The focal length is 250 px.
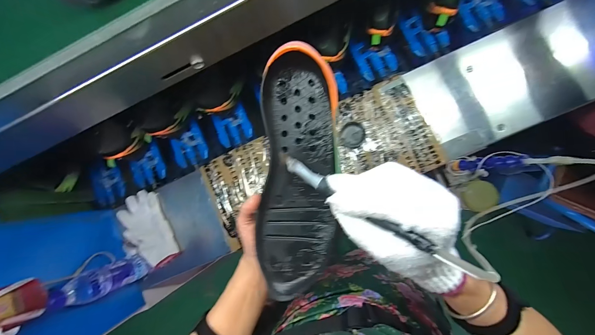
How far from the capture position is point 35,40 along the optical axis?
0.619 meters

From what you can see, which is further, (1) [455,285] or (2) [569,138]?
(2) [569,138]

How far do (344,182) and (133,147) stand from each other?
2.172 feet

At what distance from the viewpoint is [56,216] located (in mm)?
603

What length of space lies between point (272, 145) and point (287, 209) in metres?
0.080

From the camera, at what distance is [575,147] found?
0.755 meters

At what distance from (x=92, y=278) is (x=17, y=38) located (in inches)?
23.00

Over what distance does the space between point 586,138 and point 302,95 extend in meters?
0.915

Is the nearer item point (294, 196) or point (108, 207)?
point (294, 196)

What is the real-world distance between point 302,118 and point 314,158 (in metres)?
0.048

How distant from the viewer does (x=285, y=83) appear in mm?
281

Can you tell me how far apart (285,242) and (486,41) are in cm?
119.7

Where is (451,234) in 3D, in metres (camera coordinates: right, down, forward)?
(0.120, 0.052, 0.199)

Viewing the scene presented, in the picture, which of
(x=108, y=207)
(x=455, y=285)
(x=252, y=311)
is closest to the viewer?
(x=455, y=285)

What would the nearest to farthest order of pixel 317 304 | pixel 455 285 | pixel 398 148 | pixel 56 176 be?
pixel 455 285 → pixel 317 304 → pixel 398 148 → pixel 56 176

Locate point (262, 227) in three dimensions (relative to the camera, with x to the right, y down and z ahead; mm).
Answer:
(-41, 71, 302)

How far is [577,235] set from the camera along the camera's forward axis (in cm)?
98.9

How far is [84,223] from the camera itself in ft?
2.170

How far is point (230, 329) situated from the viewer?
1.056 feet

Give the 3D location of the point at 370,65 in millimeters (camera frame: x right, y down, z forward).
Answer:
(193, -269, 674)

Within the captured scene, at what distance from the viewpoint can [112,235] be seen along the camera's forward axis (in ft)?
2.361

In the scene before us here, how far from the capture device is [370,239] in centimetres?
22.8

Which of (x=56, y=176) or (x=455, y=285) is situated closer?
(x=455, y=285)
